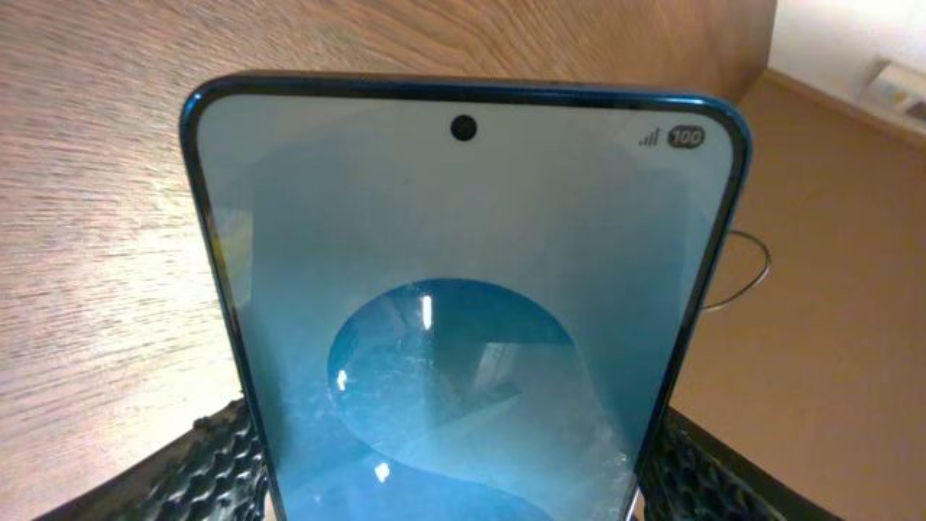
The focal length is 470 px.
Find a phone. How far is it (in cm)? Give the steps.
Location: (465, 229)
Endpoints: (220, 294), (699, 306)
Size in pixels = sqrt((699 - 220)**2 + (306 - 294)**2) = 479 px
Actual size ~ 7.6 cm
Distance from the camera = focal length * actual size / size in pixels = 470 * 7.6 / 479 = 7.5 cm
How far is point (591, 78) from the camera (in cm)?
32.0
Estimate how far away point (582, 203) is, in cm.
6.6
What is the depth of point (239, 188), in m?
0.07
